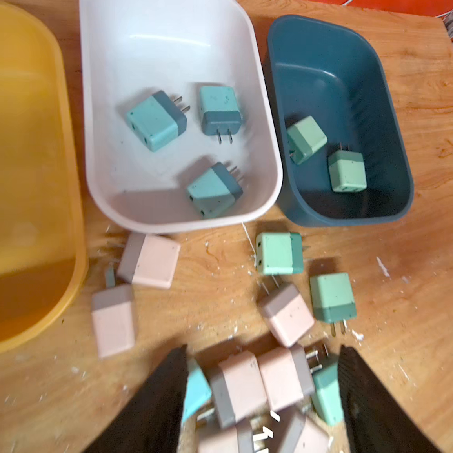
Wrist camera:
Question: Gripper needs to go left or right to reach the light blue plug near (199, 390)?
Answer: Left.

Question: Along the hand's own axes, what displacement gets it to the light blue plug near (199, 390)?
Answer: Left 0.047 m, down 0.123 m, forward 0.062 m.

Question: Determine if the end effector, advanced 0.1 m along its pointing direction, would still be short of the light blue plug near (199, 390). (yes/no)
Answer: No.

